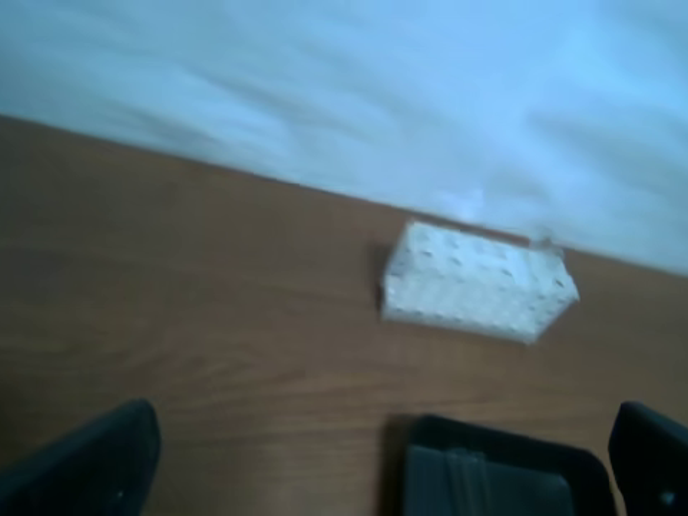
Operator: I'm the arm. In my wrist camera, how far is the black tray at 498,466 above or below where I'm pointing? A rough figure will do.
Robot: down by 27 centimetres
Operator: Would the gripper have to move left or right to meet the white rack at 478,281?
Robot: right
Operator: For alignment with the black tray at 498,466, what lateral step should the arm take? A rough figure will do.
Robot: right by 9 centimetres
